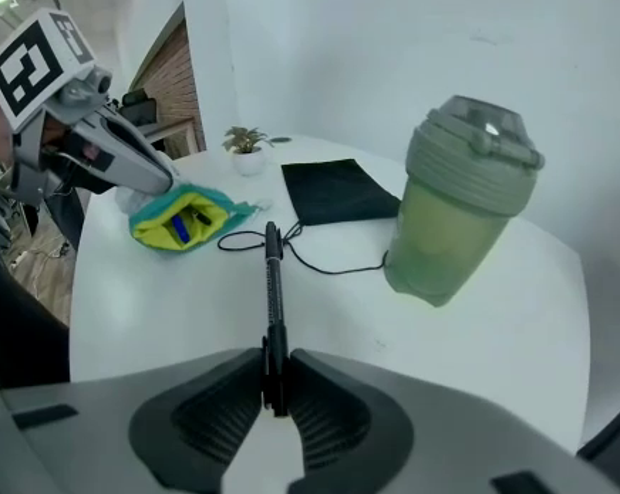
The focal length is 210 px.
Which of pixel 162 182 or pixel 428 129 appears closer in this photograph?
pixel 428 129

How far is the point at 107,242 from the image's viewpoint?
0.22 meters

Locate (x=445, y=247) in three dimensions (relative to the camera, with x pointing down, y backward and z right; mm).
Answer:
(1, -136, 93)

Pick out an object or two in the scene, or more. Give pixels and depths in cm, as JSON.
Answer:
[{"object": "black pen", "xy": [272, 278], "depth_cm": 14.1}, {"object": "pencil pouch", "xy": [178, 223], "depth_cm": 20.0}]

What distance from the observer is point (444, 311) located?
0.569ft

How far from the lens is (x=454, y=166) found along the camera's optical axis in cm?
10.6

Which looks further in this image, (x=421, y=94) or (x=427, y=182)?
(x=421, y=94)

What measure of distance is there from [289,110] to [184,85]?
4.352 feet

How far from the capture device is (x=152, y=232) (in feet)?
0.59

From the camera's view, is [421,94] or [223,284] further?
[421,94]

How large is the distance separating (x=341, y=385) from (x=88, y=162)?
0.755 feet

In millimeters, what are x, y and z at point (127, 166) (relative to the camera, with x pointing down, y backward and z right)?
(-69, -137, -153)

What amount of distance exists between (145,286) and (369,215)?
0.888 ft

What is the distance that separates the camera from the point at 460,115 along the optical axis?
0.343 feet

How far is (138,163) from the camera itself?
0.469 feet

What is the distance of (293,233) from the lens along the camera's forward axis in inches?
9.68

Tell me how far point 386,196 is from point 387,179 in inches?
3.32

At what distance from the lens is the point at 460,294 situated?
0.614 ft
